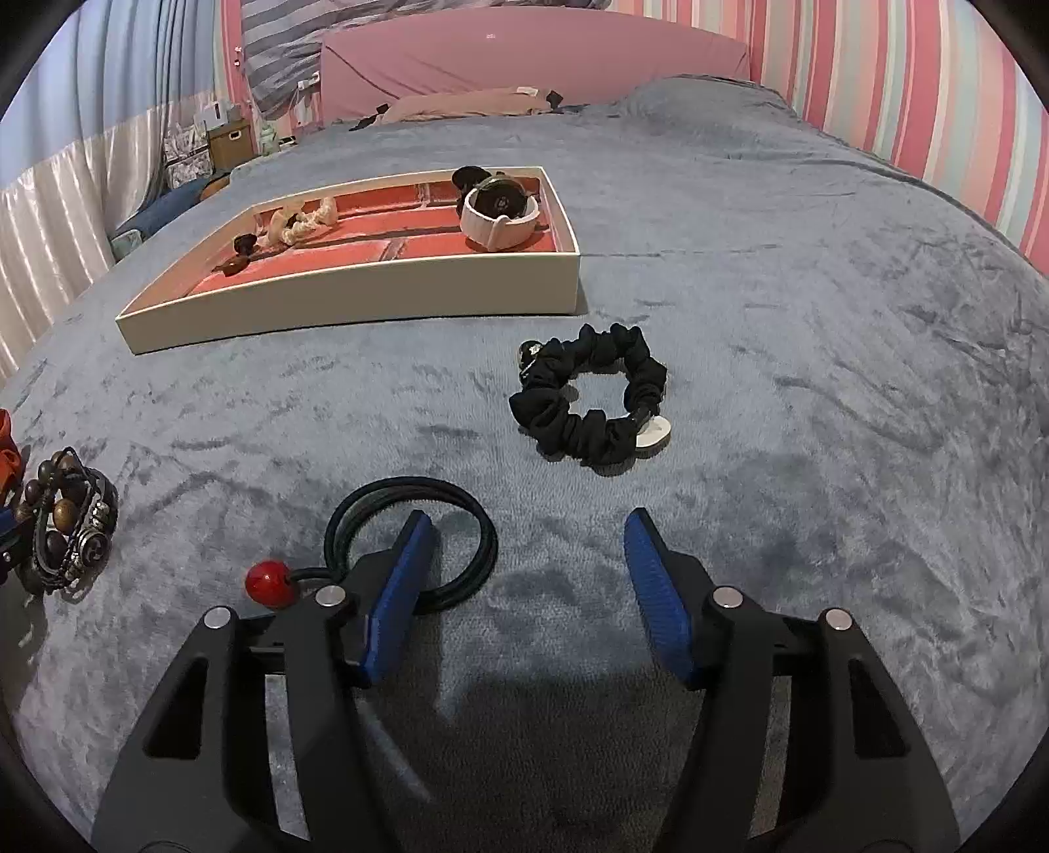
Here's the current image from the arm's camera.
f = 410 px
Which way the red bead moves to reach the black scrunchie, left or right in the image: right.
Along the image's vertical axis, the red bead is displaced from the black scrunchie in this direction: down.
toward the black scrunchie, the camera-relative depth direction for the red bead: farther
